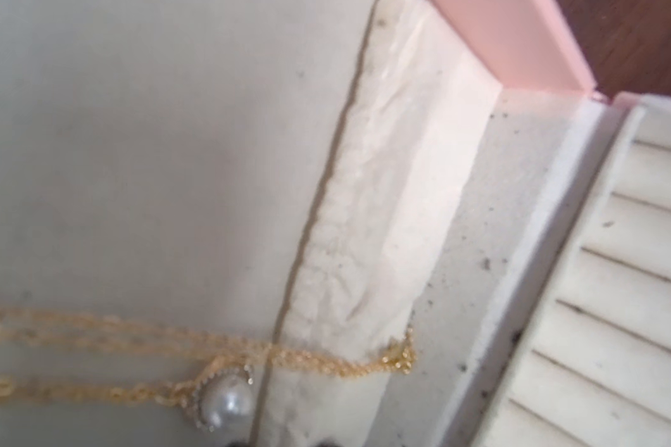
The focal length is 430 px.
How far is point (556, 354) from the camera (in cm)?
11.3
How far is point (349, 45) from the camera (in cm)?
8.4
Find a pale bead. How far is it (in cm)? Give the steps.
Position in the image: (226, 397)
Edges: (199, 403), (254, 397)
Size in pixels = √((254 − 199)² + (403 − 397)²) = 55 px
True size ≈ 1.1 cm
Distance = focal length × true size ÷ size in pixels = 430 × 1.1 ÷ 55 = 8.6 cm
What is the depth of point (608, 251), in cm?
11.1
